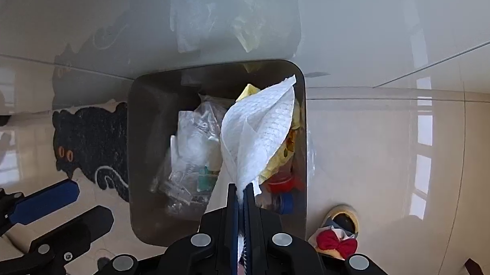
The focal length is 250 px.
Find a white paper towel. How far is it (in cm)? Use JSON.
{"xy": [256, 124], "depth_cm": 13.8}
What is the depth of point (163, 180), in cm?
31.5
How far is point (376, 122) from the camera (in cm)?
54.4
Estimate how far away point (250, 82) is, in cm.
28.2
